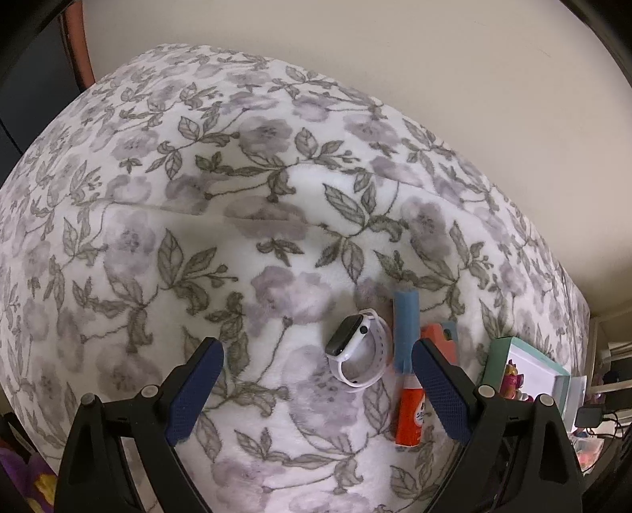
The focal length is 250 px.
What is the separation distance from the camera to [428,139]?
0.311 metres

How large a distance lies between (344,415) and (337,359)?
0.186 feet

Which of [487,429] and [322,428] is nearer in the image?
[487,429]

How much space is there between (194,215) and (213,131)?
0.122 metres

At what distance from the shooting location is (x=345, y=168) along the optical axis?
253 mm

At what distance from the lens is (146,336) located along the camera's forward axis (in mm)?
158

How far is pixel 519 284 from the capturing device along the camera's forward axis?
0.253 meters

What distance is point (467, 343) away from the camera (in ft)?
0.686

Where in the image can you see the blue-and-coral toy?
(435,333)

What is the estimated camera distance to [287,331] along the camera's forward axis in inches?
7.26

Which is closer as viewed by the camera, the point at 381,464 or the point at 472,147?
the point at 381,464

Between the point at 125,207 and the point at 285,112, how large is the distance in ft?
0.714

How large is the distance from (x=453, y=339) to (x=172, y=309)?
0.244 meters

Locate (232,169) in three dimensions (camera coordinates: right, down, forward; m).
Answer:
(-0.085, -0.089, 0.229)

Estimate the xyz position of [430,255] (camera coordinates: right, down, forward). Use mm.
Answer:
(118, -2, 235)

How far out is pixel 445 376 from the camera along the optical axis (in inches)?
3.00

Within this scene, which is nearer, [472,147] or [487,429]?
[487,429]

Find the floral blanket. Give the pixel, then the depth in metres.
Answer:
[189, 221], 0.194 metres

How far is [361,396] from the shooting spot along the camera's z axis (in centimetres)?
17.5

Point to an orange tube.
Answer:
(409,416)
